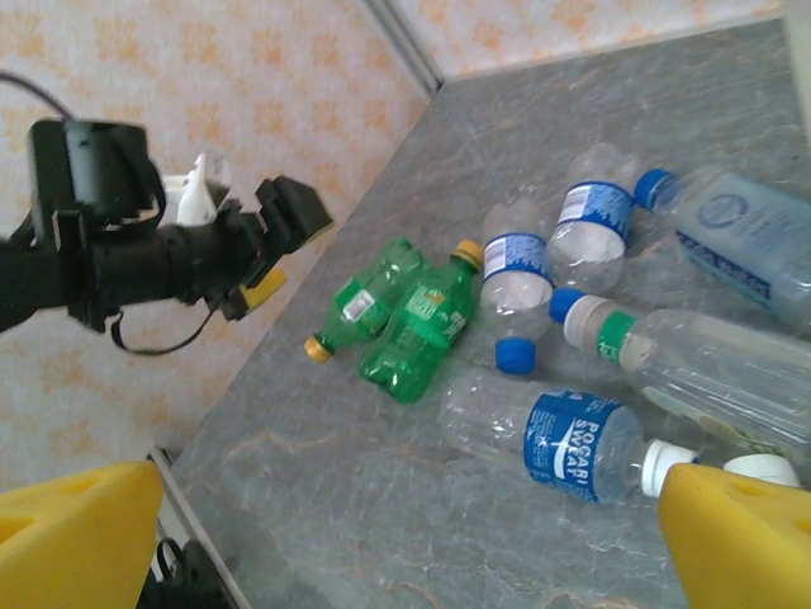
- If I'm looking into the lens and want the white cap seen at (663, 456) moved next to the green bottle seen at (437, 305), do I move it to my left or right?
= right
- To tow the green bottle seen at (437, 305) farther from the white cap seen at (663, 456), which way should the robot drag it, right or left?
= left
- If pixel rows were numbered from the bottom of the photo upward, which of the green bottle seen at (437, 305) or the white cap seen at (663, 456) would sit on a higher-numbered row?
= the green bottle
